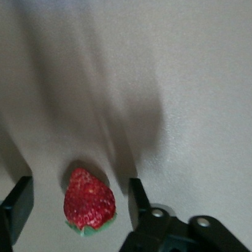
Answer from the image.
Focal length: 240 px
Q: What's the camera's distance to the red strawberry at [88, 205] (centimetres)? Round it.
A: The red strawberry at [88, 205] appears at a camera distance of 13 cm.
